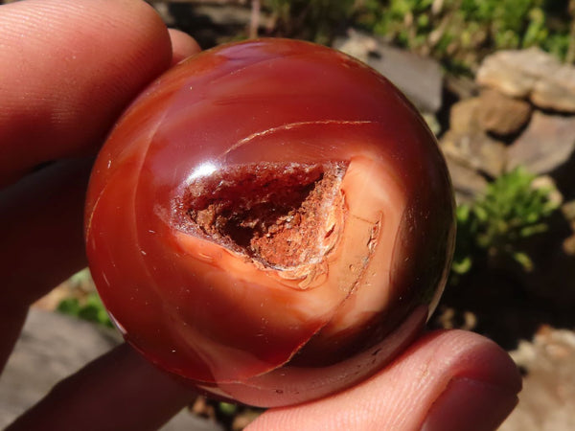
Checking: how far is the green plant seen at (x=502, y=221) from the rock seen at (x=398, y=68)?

approximately 12.0 inches

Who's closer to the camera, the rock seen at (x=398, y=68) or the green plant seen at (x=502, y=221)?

the green plant

